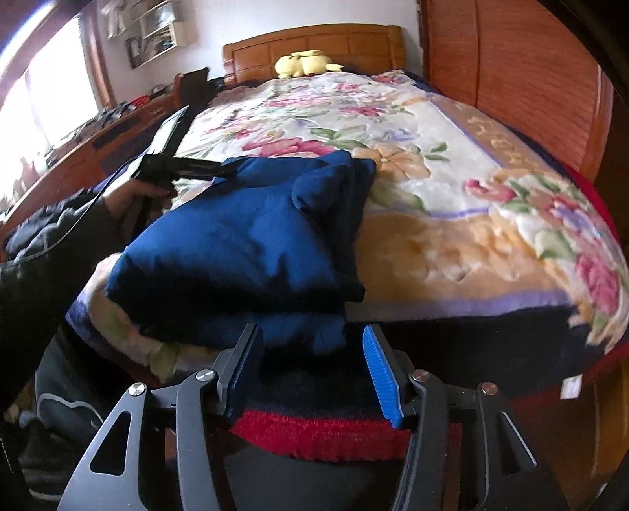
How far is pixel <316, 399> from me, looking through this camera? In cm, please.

16.9 centimetres

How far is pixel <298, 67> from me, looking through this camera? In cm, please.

122.2 centimetres

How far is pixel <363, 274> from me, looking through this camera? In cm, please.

23.5 centimetres

